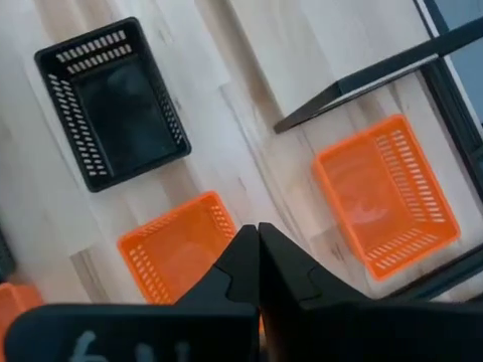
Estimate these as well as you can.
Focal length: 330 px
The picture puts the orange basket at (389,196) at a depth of 0.402m.
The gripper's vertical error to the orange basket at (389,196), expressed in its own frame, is 0.100m down.
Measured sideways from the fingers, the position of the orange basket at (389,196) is 0.196m right.
